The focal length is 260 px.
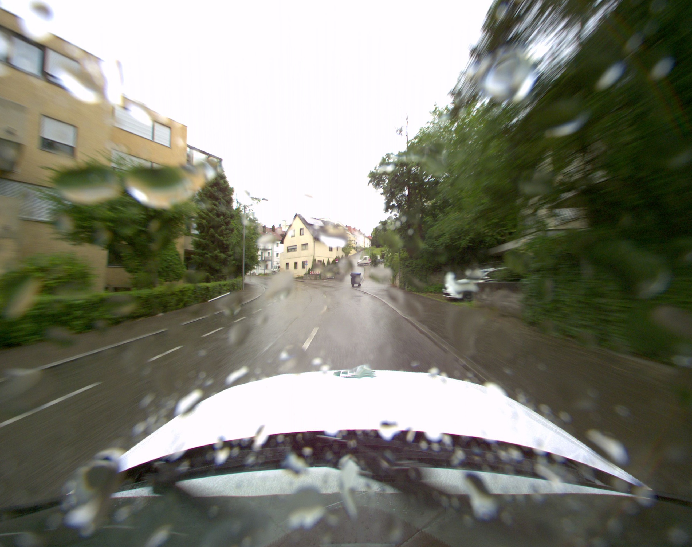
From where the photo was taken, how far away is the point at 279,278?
4623cm

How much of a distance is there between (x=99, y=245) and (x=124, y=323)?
353cm

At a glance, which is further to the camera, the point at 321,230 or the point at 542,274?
the point at 321,230

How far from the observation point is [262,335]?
6.63m

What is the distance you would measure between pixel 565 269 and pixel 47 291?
12945 mm

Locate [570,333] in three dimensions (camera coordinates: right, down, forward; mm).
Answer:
(4376, 1211, 5161)

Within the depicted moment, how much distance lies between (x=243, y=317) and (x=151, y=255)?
4489 mm

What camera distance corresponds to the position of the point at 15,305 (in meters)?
5.38

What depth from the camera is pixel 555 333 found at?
18.3 ft

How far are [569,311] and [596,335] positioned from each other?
619mm

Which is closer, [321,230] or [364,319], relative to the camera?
[364,319]

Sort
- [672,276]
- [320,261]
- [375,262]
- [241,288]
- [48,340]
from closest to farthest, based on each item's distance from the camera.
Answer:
[672,276] → [48,340] → [241,288] → [320,261] → [375,262]

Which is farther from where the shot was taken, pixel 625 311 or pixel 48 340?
pixel 48 340

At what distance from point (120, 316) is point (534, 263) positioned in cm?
1166

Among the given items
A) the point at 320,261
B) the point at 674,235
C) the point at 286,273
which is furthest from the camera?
the point at 286,273

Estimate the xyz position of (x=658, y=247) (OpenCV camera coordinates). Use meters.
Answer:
(4.79, -0.38, 4.03)

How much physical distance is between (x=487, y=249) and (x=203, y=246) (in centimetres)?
1872

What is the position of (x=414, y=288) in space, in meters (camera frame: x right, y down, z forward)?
(4.49, 1.17, 18.20)

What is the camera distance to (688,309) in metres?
3.43

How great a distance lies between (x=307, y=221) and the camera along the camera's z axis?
154 ft

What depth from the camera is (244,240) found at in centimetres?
2260

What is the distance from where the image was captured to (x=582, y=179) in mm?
4269

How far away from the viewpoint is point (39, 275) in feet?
22.3
